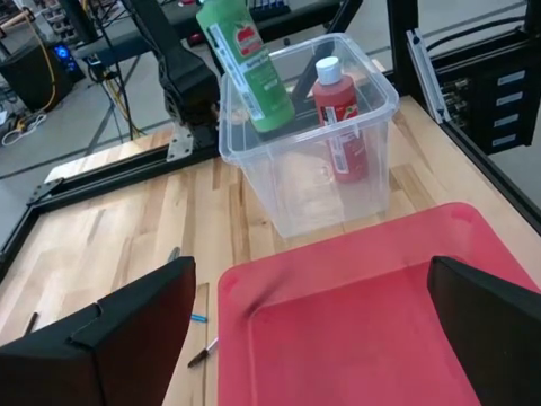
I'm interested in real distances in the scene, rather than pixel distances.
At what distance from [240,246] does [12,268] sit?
40.7 cm

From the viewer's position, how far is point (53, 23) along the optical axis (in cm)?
444.7

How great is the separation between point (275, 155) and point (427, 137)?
11.32 inches

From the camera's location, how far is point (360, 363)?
12.80 inches

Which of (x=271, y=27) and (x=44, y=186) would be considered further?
(x=271, y=27)

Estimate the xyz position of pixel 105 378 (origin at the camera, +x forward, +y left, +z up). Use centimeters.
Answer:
(6.2, 2.8, -3.0)

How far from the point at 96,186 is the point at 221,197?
10.98 inches

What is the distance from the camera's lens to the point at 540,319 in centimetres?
6.6

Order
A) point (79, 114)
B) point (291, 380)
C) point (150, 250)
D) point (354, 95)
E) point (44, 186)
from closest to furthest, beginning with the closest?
point (291, 380) < point (354, 95) < point (150, 250) < point (44, 186) < point (79, 114)

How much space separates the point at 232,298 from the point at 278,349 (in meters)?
0.068

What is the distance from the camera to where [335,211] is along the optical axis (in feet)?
1.436

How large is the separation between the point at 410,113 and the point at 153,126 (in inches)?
102.04

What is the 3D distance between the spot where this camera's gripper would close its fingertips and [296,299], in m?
0.299

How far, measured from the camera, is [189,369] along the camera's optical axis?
14.75 inches

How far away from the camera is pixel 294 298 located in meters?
0.396

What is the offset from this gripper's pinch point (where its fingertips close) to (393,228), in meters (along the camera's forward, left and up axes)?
(0.241, -0.106, -0.004)

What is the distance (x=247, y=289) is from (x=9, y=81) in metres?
4.434

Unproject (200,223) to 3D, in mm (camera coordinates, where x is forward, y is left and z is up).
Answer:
(542, 104, -31)

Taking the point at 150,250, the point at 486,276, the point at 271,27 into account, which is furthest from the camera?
the point at 271,27

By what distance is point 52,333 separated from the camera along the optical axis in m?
0.063

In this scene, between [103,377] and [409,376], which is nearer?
[103,377]

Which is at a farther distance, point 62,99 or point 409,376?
point 62,99

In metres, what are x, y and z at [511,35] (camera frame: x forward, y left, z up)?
(0.620, -0.419, 0.291)

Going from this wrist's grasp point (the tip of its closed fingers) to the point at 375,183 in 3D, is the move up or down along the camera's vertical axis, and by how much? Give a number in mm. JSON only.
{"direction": "up", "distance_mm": 42}

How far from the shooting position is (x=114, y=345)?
0.065m

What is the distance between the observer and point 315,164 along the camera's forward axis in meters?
0.377

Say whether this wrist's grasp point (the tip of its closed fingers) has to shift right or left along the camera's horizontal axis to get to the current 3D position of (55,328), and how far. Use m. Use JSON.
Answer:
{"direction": "left", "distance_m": 0.051}
